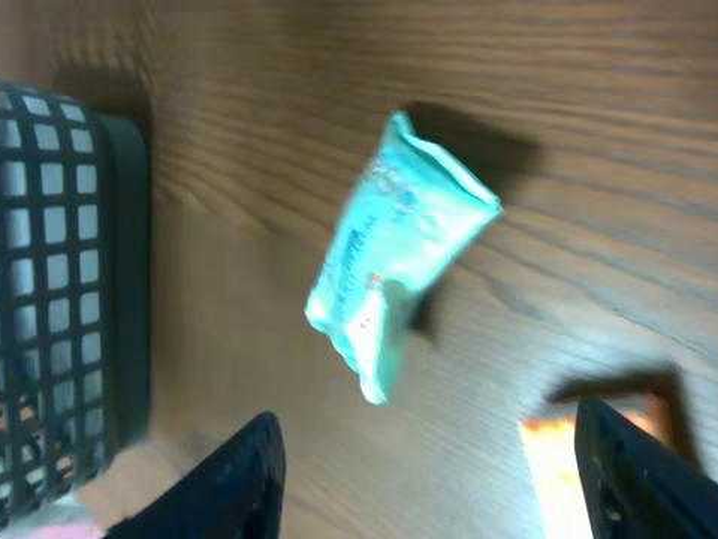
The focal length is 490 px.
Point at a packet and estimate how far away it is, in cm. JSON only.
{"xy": [389, 246], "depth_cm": 21.3}
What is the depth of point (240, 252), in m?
0.344
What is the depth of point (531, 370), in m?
0.225
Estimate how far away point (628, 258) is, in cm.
19.3
